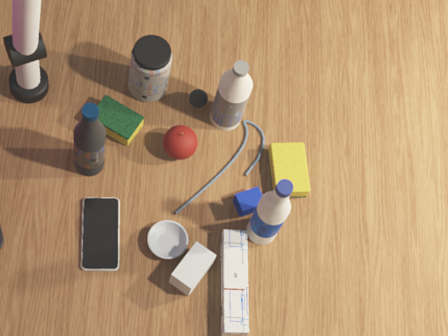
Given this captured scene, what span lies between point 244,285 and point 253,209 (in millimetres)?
164

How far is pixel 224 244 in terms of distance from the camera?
1727 mm

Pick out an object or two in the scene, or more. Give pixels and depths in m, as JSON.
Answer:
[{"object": "sponge", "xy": [289, 166], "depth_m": 1.817}, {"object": "block", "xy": [247, 201], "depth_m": 1.772}]

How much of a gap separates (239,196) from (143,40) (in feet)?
1.181

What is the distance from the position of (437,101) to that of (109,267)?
2.651 feet

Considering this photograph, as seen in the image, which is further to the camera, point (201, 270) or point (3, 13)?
point (3, 13)

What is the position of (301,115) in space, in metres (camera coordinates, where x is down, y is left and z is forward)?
(-0.111, -0.165, 1.908)

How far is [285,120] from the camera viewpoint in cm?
189.8

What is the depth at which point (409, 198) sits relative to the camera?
6.126ft

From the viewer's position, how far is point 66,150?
179.8 centimetres

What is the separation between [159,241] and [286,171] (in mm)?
294

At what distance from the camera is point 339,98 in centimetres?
193.9

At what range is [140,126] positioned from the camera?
1825 mm

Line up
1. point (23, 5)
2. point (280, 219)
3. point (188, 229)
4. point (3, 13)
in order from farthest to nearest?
point (3, 13) > point (188, 229) > point (280, 219) > point (23, 5)

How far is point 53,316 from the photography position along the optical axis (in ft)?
5.454

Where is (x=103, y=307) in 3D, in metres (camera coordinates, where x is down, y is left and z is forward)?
(0.262, 0.226, 1.682)

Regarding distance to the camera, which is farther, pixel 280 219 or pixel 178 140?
pixel 178 140

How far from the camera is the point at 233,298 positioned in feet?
5.533
